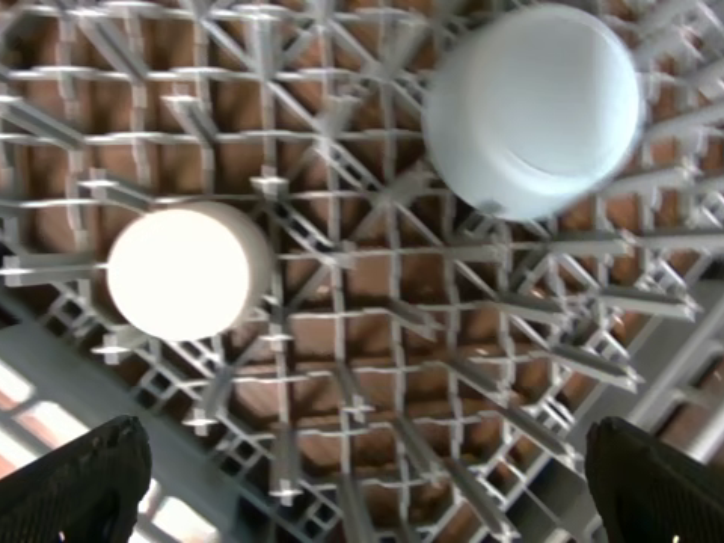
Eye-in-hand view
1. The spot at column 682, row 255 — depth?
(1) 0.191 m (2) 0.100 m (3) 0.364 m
(3) 0.364 m
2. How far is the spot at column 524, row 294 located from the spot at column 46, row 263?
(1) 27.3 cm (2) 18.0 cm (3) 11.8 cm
(1) 27.3 cm
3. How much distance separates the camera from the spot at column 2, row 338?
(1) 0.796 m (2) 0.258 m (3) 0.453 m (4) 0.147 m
(2) 0.258 m
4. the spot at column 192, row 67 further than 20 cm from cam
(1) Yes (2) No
(1) Yes
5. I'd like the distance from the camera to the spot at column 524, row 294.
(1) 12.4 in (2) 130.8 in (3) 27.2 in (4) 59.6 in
(1) 12.4 in
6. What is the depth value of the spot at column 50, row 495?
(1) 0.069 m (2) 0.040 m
(1) 0.069 m
